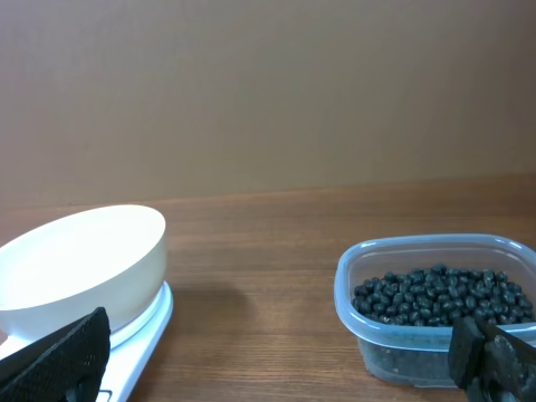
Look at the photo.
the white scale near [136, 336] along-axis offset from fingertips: 17.5 centimeters
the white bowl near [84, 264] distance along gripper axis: 26.0 centimeters
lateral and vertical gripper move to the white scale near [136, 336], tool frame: 13.7 centimeters left, then 17.9 centimeters down
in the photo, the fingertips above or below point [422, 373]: above
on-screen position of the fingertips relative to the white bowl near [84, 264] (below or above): below
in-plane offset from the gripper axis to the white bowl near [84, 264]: 22.4 centimeters left, then 15.8 centimeters down
